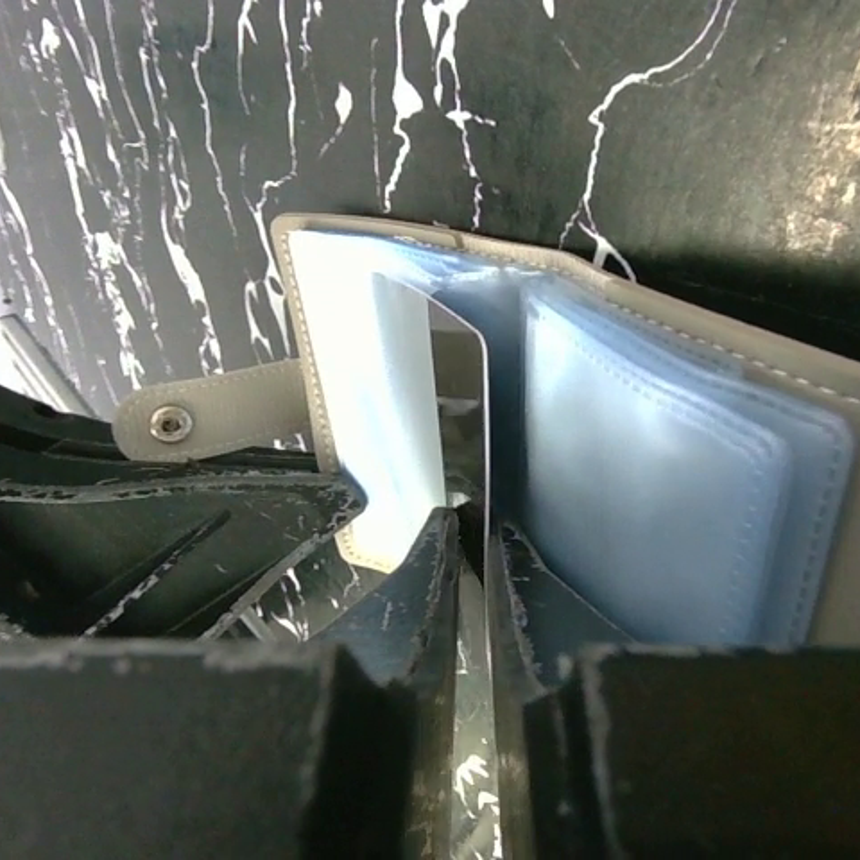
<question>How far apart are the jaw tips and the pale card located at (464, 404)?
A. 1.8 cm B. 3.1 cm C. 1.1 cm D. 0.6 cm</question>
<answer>B.</answer>
